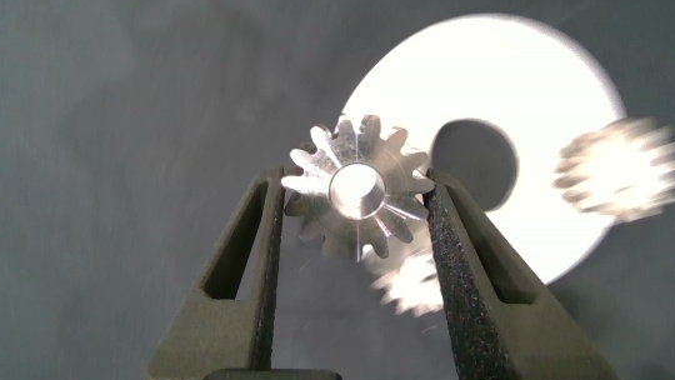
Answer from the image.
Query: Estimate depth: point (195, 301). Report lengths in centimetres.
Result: ~7.2 centimetres
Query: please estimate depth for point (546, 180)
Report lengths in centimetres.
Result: ~20.1 centimetres
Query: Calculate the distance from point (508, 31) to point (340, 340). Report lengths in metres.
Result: ~0.176 metres
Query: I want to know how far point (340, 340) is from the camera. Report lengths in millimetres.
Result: ~215 millimetres
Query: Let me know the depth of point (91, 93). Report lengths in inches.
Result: ~8.2 inches
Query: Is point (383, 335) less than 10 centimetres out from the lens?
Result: no
